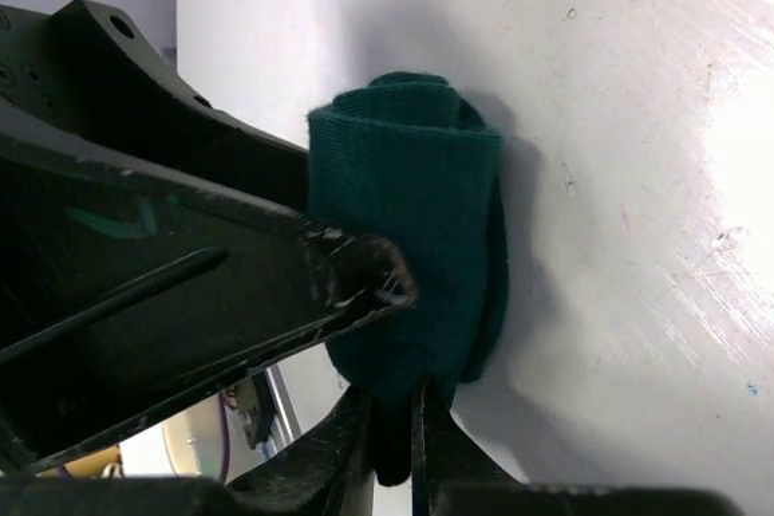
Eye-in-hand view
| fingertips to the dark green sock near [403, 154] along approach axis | 1.3 cm |
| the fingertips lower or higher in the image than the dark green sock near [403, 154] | lower |
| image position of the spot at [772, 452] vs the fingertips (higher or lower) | lower |
